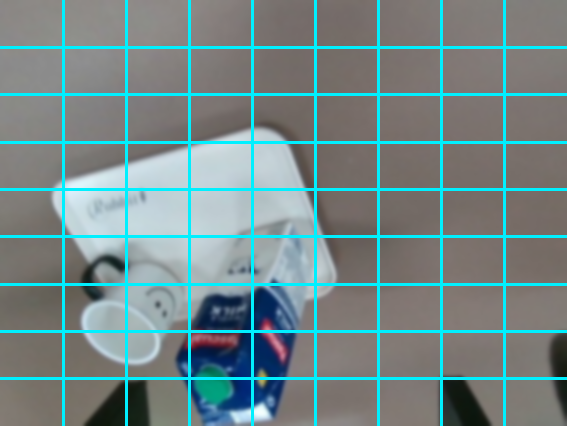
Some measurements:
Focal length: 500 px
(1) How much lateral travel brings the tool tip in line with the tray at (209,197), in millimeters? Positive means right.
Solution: -119
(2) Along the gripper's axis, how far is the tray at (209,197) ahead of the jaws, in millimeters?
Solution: 406
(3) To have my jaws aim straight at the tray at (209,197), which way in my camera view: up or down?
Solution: up
